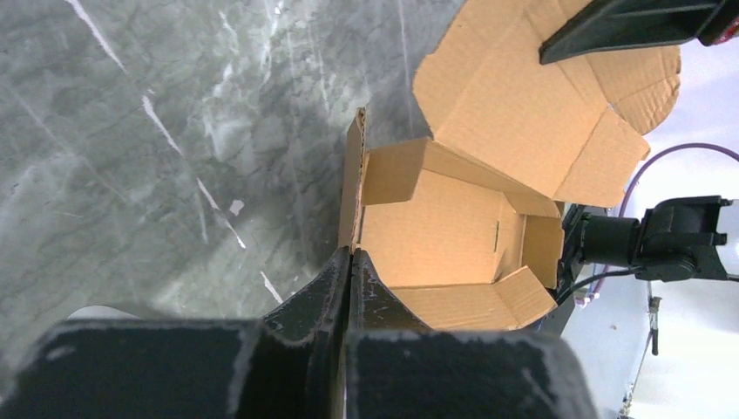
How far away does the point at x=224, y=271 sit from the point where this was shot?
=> 7 inches.
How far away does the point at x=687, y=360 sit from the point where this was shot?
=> 40 inches.
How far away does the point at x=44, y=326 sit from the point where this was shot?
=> 6 inches.
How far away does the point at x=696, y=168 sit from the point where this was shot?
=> 25 inches.
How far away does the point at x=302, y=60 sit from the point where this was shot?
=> 8 inches.
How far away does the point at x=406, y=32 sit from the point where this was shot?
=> 10 inches.
